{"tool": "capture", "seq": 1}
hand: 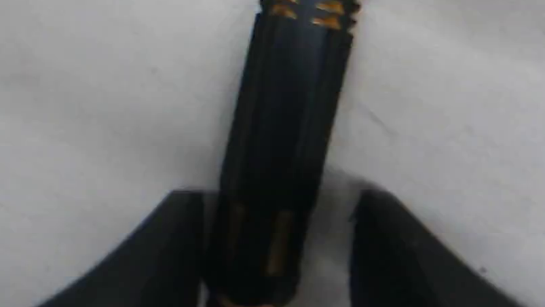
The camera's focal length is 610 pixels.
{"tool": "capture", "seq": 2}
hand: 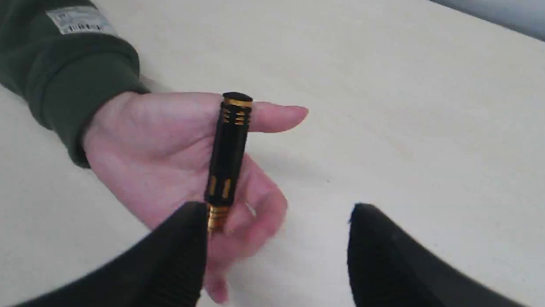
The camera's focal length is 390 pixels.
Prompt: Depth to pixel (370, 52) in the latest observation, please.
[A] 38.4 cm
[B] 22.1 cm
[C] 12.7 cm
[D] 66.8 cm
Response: [A] 38.4 cm

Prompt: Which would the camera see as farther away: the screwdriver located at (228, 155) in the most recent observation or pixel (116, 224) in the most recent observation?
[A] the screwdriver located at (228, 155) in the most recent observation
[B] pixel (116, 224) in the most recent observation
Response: [B] pixel (116, 224) in the most recent observation

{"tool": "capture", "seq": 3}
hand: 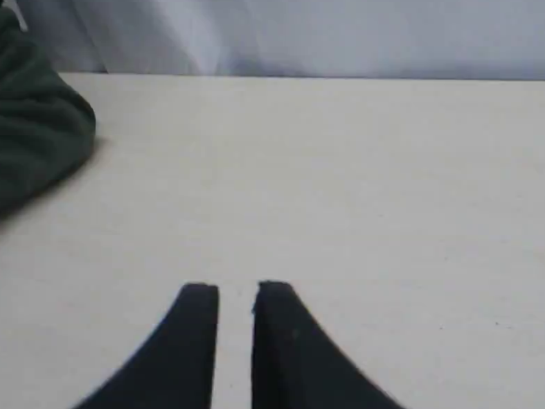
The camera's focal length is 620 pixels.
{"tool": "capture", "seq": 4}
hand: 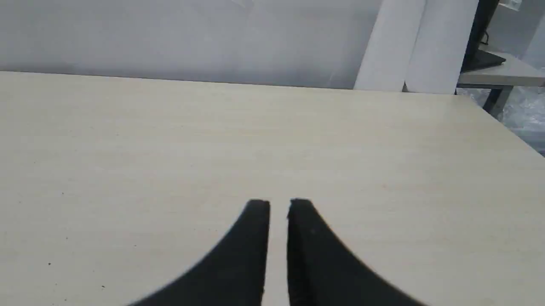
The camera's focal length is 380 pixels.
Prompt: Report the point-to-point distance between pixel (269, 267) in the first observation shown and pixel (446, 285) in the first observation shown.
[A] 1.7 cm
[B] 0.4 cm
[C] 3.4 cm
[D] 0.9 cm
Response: [C] 3.4 cm

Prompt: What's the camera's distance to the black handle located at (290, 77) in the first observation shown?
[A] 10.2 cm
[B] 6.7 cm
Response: [A] 10.2 cm

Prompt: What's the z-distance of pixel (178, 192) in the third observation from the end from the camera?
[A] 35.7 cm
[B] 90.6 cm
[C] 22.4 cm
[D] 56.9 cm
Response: [C] 22.4 cm

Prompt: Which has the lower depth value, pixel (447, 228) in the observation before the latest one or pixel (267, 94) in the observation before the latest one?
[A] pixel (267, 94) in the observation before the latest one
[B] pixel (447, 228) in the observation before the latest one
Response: [B] pixel (447, 228) in the observation before the latest one

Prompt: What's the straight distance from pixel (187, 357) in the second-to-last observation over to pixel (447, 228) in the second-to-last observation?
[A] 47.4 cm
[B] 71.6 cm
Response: [A] 47.4 cm

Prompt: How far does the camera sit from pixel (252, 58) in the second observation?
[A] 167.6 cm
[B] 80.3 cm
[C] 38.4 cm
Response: [C] 38.4 cm

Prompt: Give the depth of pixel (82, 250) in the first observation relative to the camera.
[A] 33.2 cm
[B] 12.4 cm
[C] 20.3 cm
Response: [B] 12.4 cm

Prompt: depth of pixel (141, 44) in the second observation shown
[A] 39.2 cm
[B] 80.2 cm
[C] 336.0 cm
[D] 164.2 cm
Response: [A] 39.2 cm

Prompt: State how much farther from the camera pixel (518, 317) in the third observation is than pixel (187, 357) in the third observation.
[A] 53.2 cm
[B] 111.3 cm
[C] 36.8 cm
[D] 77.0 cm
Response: [C] 36.8 cm

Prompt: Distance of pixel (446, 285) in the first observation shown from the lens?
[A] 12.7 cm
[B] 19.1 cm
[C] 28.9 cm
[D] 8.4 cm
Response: [D] 8.4 cm

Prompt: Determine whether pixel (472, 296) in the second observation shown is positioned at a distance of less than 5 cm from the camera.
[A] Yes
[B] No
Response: [B] No

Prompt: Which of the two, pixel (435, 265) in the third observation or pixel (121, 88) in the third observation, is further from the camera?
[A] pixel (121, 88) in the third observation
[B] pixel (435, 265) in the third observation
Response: [A] pixel (121, 88) in the third observation

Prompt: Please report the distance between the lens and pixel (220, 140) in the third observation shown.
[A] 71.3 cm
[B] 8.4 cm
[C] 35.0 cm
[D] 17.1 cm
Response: [A] 71.3 cm

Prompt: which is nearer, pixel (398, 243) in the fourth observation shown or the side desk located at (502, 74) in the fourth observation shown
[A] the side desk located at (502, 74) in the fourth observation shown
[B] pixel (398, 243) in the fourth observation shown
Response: [B] pixel (398, 243) in the fourth observation shown

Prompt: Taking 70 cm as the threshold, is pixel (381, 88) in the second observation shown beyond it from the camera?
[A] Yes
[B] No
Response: [B] No

